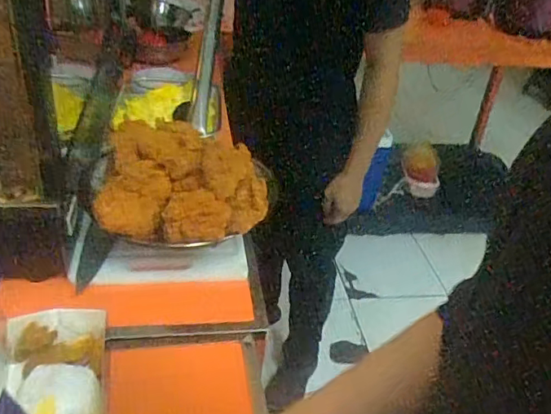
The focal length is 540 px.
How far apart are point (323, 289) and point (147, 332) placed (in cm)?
24.2

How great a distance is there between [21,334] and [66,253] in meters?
0.171

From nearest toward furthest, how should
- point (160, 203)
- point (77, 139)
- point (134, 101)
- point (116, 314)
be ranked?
1. point (160, 203)
2. point (116, 314)
3. point (77, 139)
4. point (134, 101)

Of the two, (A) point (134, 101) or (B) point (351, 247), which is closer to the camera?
(B) point (351, 247)

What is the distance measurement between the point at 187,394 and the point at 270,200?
0.269 meters

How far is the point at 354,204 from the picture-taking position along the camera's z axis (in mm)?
735

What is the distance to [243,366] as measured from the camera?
2.287 ft

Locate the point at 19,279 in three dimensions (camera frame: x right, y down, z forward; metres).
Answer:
(-0.350, 0.099, 0.736)

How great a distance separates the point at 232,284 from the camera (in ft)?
2.648

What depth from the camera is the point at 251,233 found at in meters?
0.719

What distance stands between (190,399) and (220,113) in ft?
1.821

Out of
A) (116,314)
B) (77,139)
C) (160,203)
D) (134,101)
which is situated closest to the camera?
(160,203)

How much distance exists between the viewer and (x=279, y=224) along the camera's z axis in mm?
727

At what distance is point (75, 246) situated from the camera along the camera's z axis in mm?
760

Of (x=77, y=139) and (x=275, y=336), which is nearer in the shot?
(x=275, y=336)

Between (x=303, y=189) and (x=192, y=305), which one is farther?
(x=192, y=305)

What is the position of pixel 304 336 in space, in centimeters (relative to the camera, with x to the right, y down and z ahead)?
(3.9, 17.5, 72.6)

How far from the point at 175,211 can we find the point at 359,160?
248 mm

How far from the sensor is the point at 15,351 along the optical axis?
2.003 ft

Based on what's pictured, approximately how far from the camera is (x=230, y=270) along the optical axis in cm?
80.1

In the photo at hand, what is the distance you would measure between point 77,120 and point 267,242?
0.544 m

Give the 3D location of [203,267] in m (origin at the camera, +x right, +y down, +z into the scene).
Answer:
(-0.106, 0.089, 0.789)

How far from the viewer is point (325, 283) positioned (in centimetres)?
75.0
